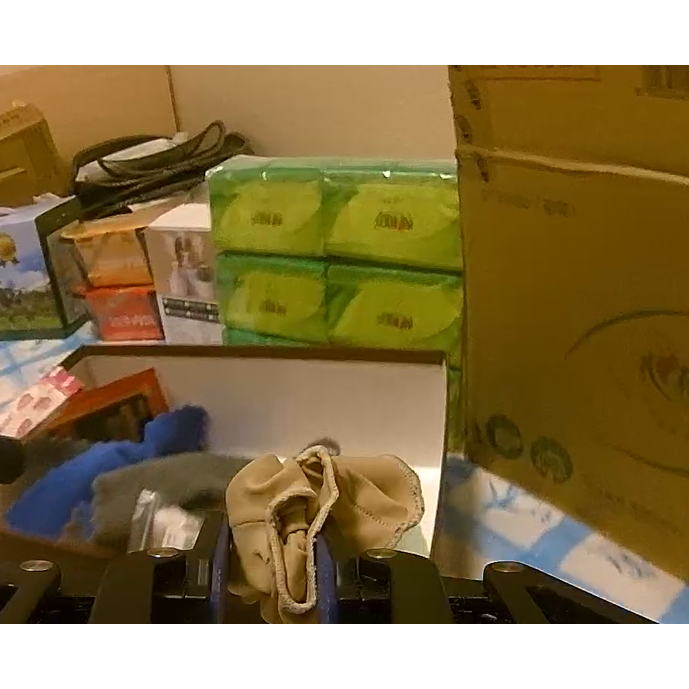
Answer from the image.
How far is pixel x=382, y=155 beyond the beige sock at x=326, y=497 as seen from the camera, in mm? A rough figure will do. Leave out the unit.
1069
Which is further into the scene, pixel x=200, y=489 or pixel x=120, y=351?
pixel x=120, y=351
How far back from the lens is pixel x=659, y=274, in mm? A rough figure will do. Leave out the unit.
301
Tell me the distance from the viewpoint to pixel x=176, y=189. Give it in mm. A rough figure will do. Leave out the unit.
1333
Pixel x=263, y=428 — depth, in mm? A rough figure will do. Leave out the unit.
509
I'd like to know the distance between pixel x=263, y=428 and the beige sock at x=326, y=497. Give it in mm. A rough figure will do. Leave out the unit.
384
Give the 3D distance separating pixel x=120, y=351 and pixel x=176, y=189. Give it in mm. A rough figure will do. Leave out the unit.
934
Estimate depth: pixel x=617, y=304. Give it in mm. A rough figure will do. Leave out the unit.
334
